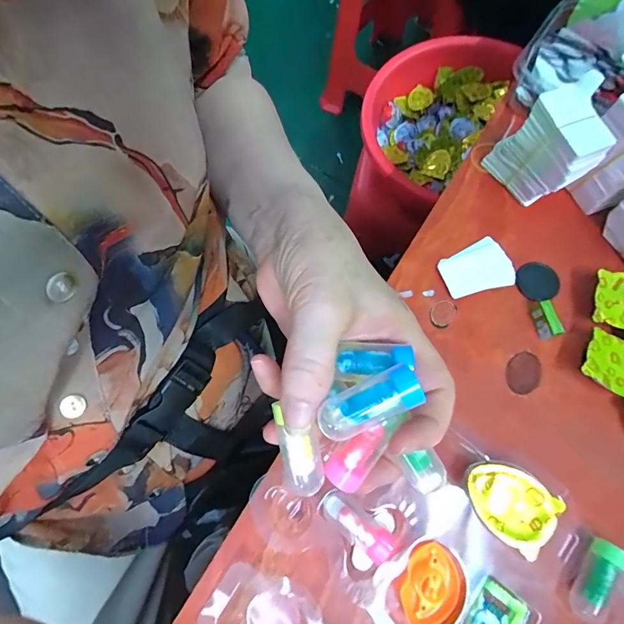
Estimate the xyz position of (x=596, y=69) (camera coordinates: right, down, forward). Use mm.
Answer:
(240, -205, 333)

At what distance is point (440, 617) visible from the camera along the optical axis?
22.6cm

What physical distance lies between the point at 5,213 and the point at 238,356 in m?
0.207

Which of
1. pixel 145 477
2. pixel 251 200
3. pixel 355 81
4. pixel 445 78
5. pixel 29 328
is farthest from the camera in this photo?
pixel 355 81

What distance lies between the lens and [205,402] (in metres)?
0.307

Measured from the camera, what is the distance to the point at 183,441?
11.68 inches

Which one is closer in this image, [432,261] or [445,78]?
[432,261]

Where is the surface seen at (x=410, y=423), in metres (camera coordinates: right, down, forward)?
(0.045, 0.050, 0.178)

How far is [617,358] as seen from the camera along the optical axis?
10.40 inches

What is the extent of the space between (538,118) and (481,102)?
1.498 ft

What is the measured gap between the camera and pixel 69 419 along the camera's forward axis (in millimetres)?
212

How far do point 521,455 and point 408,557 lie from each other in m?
0.094

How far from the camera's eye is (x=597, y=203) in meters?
0.312

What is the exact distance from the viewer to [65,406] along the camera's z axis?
0.691ft

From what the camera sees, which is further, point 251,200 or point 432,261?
point 432,261

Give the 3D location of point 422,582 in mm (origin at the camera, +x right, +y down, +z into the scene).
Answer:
(66, 160, 233)

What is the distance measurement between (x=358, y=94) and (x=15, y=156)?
3.535ft

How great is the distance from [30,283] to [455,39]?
79.2 centimetres

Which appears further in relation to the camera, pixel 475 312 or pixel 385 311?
pixel 475 312

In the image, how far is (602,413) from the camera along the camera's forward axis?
265 millimetres

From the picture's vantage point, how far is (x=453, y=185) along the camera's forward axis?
33.1cm

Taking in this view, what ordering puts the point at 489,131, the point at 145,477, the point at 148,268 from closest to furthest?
the point at 148,268 → the point at 145,477 → the point at 489,131

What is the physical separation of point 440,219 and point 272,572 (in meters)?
0.280
